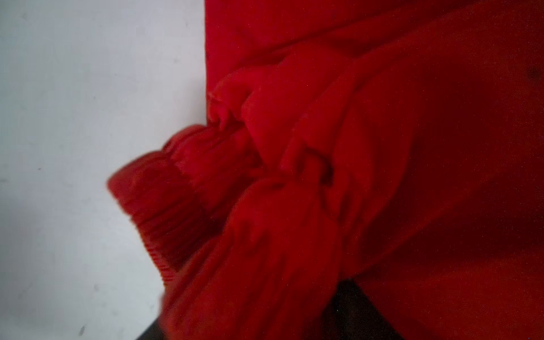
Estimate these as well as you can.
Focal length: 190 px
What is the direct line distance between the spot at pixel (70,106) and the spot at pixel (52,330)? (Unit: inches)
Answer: 5.6 in
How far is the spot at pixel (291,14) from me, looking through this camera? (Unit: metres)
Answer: 0.084 m
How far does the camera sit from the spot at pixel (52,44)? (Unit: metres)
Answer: 0.111 m
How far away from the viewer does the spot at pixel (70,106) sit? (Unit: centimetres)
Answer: 11.2 cm
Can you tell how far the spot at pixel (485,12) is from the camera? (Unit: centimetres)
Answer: 7.4 cm
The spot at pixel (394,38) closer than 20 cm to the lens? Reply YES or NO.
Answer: YES
